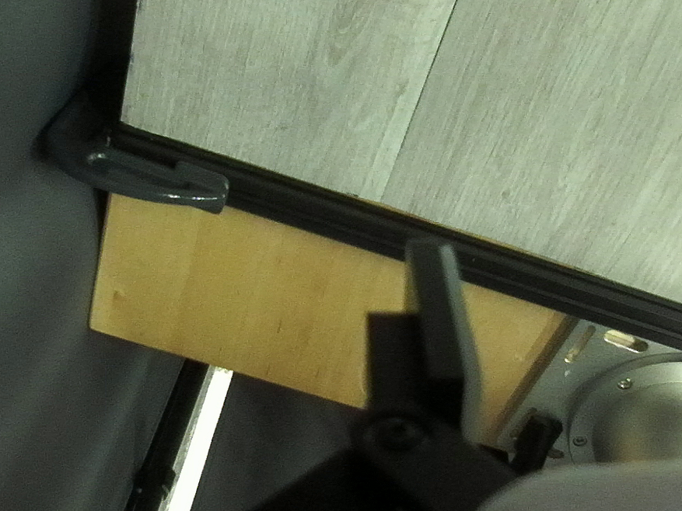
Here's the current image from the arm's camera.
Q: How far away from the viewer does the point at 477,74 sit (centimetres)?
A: Approximately 44.6 centimetres.
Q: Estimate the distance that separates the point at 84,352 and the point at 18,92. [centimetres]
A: Looks like 20.7 centimetres.
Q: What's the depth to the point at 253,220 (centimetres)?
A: Maybe 51.1 centimetres.
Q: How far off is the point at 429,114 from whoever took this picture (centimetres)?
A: Depth: 46.1 centimetres.
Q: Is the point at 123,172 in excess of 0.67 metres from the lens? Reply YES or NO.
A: NO
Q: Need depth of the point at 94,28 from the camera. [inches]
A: That's 18.5 inches.
